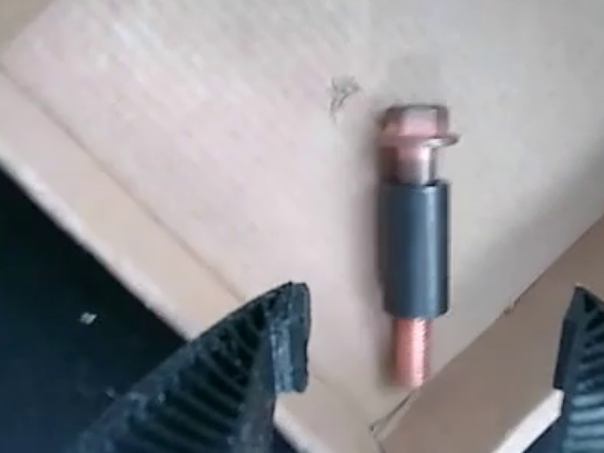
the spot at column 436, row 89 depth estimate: 186 millimetres
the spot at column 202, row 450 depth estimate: 93 millimetres
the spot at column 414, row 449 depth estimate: 185 millimetres
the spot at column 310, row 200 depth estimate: 184 millimetres
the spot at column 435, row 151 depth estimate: 183 millimetres
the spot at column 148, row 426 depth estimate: 94 millimetres
